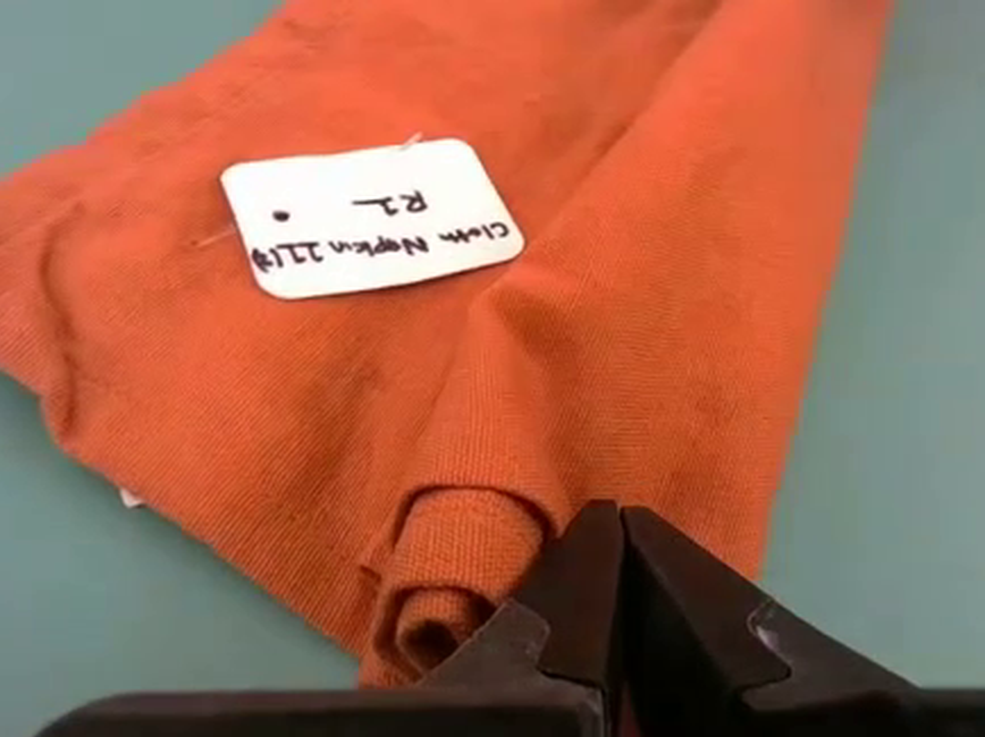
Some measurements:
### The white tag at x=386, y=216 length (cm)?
5.2 cm

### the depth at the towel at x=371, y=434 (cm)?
12.7 cm

